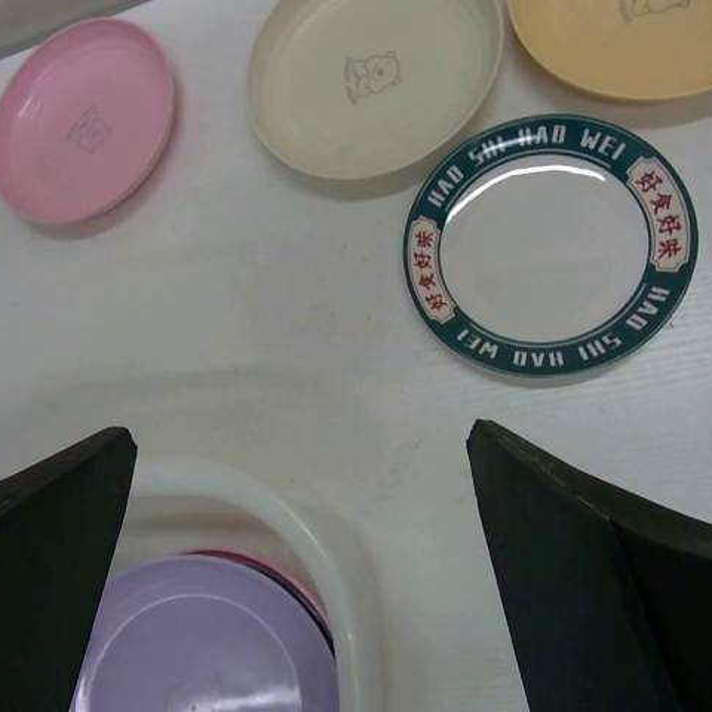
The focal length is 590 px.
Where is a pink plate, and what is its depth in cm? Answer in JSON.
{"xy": [82, 126], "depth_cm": 54.1}
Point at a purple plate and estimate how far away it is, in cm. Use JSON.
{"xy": [196, 634], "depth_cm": 40.5}
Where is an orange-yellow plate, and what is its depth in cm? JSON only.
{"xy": [635, 51], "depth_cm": 39.5}
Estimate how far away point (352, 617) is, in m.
0.25
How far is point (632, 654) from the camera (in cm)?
7.2
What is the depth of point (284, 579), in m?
0.38
